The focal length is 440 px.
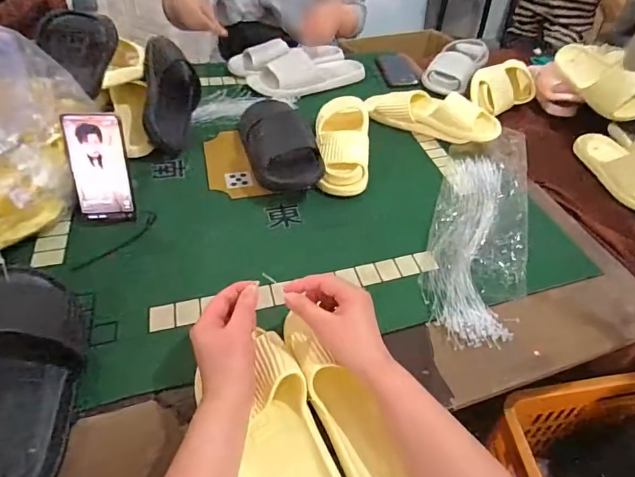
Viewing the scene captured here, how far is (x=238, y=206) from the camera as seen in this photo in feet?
2.540

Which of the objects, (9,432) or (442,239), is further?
(442,239)

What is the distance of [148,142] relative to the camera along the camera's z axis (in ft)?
2.868

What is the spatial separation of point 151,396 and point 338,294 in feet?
0.803

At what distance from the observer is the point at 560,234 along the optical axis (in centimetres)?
68.1

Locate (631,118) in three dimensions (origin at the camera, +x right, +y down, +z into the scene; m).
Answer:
(0.693, -0.264, 0.881)

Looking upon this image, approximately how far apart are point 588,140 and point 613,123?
0.072 metres

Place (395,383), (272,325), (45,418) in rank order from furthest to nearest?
1. (272,325)
2. (45,418)
3. (395,383)

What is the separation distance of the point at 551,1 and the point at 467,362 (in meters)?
1.701

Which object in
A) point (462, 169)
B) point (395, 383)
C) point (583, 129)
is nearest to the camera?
point (395, 383)

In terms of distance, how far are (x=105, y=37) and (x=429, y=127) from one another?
2.060ft

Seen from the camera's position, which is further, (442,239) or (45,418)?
(442,239)

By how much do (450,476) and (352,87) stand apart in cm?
96.4

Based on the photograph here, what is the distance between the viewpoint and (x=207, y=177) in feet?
2.728

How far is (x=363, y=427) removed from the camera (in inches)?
18.01

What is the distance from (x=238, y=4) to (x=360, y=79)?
0.482 meters

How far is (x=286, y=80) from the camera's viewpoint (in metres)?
1.026

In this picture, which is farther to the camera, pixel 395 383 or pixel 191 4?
pixel 191 4

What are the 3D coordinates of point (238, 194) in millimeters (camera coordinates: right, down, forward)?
(-131, -76, 793)

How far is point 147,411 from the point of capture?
51.3 cm

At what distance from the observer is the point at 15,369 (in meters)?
0.489

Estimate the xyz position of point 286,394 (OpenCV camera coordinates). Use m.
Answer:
(-0.030, 0.172, 0.494)

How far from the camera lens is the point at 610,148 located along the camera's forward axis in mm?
882
